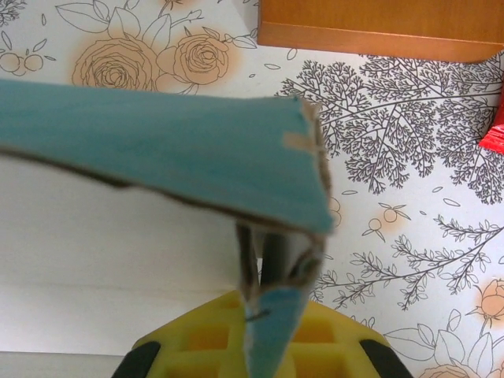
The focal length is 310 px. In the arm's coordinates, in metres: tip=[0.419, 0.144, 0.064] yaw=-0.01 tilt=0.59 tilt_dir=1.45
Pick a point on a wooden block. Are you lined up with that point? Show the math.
Wooden block: at (452, 31)
Going straight down, the gripper lands at: (251, 286)
Gap right in the image ≈ 0.095 m
Gap up in the image ≈ 0.114 m
Image right, in the arm's axes = (cos(yaw), sin(yaw)) = (cos(-0.01), sin(-0.01)) = (1.000, -0.010)
Image up, in the arm's axes = (-sin(yaw), cos(yaw)) = (0.010, 1.000)
Move = gap right × image right + gap up × image up = 0.095 × (1.000, -0.010) + 0.114 × (0.010, 1.000) = (0.096, 0.113) m
Goal = tip + move = (0.419, 0.144) + (0.096, 0.113) = (0.515, 0.257) m
Length of the move = √(0.096² + 0.113²) = 0.148 m
Lined up (within 0.02 m)? 0.148 ≥ 0.02, so no
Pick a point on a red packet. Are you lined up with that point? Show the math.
Red packet: at (492, 142)
Going straight down, the gripper lands at: (251, 286)
Gap right in the image ≈ 0.123 m
Gap up in the image ≈ 0.065 m
Image right, in the arm's axes = (cos(yaw), sin(yaw)) = (cos(-0.01), sin(-0.01)) = (1.000, -0.010)
Image up, in the arm's axes = (-sin(yaw), cos(yaw)) = (0.010, 1.000)
Move = gap right × image right + gap up × image up = 0.123 × (1.000, -0.010) + 0.065 × (0.010, 1.000) = (0.124, 0.064) m
Goal = tip + move = (0.419, 0.144) + (0.124, 0.064) = (0.543, 0.208) m
Length of the move = √(0.124² + 0.064²) = 0.140 m
Lined up (within 0.02 m)? 0.140 ≥ 0.02, so no
